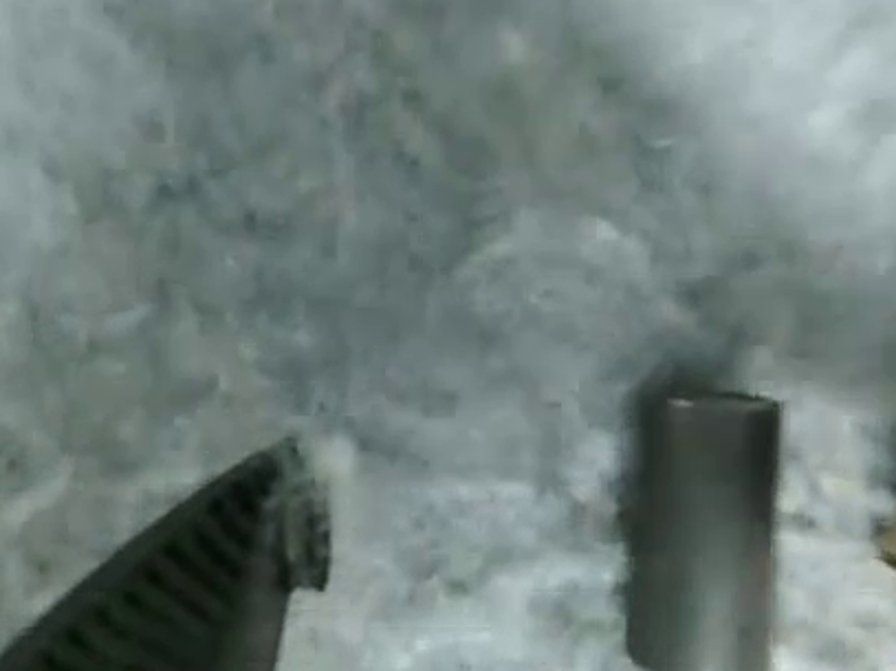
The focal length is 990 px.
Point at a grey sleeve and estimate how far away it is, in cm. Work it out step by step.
Location: (705, 526)
Endpoints: (623, 530), (773, 536)
Size in the image = sqrt((773 - 623)**2 + (536 - 530)**2) = 150 px
True size ~ 2.0 cm
Depth = focal length * true size / size in the image = 990 * 2.0 / 150 = 13.2 cm
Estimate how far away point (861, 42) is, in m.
0.147
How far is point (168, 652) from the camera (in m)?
0.090
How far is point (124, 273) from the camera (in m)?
0.136
